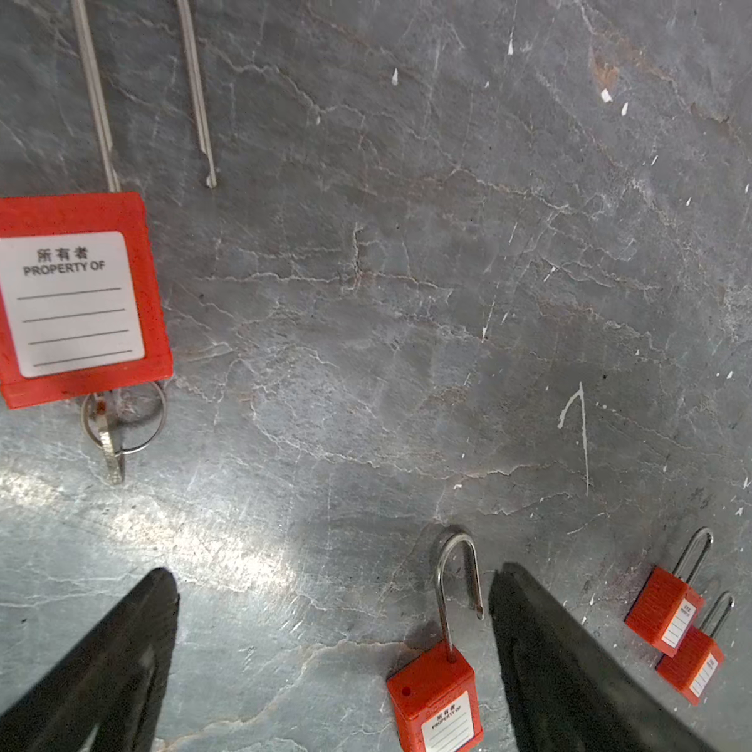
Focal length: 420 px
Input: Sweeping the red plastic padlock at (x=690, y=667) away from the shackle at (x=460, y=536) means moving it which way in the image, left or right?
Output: Right
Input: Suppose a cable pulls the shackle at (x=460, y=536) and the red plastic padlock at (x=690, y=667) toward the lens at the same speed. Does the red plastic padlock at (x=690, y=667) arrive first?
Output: No
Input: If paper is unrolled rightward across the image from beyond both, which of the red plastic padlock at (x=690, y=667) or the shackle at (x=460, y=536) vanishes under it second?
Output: The red plastic padlock
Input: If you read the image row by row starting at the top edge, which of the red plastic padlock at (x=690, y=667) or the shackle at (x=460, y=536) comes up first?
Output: The shackle
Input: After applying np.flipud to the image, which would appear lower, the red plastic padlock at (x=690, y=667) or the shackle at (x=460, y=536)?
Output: The shackle
